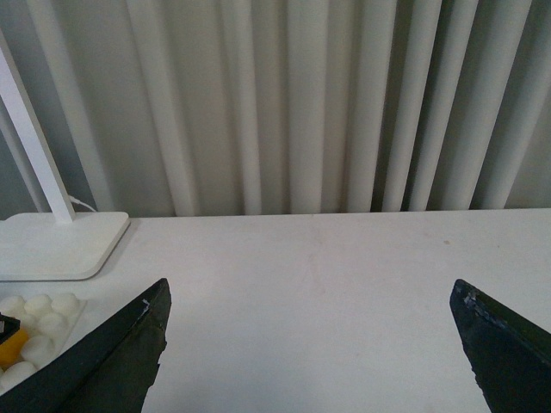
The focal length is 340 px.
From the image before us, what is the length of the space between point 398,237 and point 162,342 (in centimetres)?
50.6

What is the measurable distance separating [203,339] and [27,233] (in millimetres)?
368

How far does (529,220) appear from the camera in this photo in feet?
1.895

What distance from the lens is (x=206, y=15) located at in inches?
19.86

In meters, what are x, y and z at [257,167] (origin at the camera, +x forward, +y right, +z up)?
(0.611, -0.032, 0.077)

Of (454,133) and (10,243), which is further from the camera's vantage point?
(454,133)

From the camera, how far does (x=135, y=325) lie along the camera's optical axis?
0.256 feet

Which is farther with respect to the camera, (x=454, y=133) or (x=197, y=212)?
(x=197, y=212)

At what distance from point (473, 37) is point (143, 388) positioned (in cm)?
61.3

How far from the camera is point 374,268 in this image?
1.585ft

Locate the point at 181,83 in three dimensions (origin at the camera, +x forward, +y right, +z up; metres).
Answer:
(0.552, -0.153, 0.205)

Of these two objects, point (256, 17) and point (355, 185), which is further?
point (355, 185)

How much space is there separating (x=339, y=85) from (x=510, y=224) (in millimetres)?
369

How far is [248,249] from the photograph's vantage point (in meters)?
0.526

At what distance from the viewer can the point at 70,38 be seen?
514 millimetres

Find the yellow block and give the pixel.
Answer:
(13, 347)

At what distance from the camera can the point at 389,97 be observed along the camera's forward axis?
56.0 cm

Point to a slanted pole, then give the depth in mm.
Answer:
[30, 138], 476 mm

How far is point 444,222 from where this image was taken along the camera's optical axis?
57.9 cm

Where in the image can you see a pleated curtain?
[301,103]
